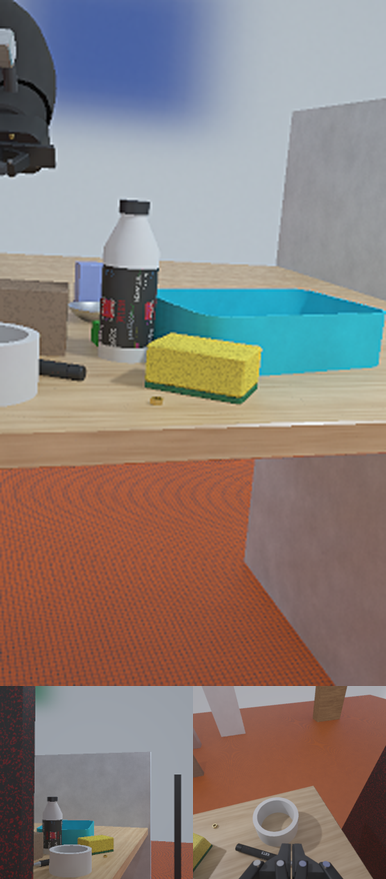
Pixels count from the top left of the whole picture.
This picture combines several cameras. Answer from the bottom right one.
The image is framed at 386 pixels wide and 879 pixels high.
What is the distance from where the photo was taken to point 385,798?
1.421 ft

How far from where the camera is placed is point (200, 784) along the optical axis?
156.9 centimetres

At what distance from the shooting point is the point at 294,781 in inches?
62.46

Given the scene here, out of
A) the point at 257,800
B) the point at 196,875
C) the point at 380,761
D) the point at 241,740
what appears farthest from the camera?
the point at 241,740

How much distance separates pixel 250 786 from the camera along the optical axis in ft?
5.01

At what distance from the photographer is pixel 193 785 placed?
5.138 ft

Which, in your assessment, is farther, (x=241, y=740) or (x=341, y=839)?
(x=241, y=740)

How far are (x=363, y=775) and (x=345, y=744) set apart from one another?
0.80 m

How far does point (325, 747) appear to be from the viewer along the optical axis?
85.00 inches

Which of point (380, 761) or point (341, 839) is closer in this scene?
point (341, 839)

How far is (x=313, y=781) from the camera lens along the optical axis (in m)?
1.57

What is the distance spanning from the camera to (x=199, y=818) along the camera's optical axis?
1.061ft

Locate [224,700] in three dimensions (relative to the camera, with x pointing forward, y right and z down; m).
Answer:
(2.197, -1.049, -1.312)

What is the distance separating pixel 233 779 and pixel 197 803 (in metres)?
0.45

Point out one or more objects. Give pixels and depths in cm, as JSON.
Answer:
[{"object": "marker", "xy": [255, 852], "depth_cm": 24.8}, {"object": "nut", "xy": [214, 824], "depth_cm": 30.6}]

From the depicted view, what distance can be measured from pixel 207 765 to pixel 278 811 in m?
1.93

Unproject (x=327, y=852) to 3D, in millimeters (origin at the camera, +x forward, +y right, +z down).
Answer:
(259, 75, 140)

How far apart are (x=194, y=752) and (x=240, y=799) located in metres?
1.41
